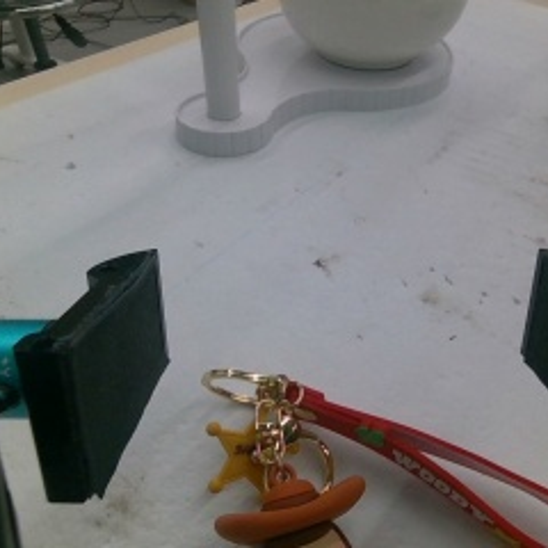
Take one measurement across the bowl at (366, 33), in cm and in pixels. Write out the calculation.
Actual size ≈ 10.0 cm
Opposite edges: (297, 34), (446, 34)
Size in the image = 446 − 297 = 149 px
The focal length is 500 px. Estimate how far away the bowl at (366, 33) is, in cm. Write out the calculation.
Depth = focal length × actual size ÷ size in the image = 500 × 10.0 ÷ 149 = 33.6 cm
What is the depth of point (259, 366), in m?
0.19
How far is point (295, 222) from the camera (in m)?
0.25
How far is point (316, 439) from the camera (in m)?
0.16
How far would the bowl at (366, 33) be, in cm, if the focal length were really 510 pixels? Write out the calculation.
Depth = focal length × actual size ÷ size in the image = 510 × 10.0 ÷ 149 = 34.2 cm
